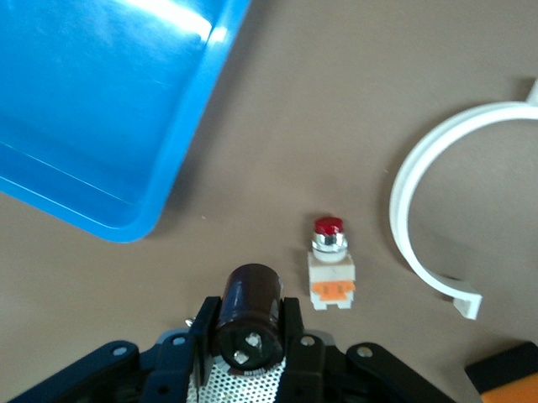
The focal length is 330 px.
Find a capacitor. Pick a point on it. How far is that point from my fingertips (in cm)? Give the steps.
Where the fingertips would meet: at (251, 328), depth ≈ 16.4 cm
Capacitor: at (250, 313), depth ≈ 13.0 cm
Forward = object depth − fingertip depth = 13.0 − 16.4 = -3.4 cm
Right of the fingertips ≈ 0.2 cm
Down from the fingertips ≈ -1.9 cm
Total distance = √(forward² + right² + down²) = √((-3.4)² + 0.2² + (-1.9)²) = 3.9 cm
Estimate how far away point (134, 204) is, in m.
0.283
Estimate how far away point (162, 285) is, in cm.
31.6
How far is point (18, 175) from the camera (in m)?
0.262
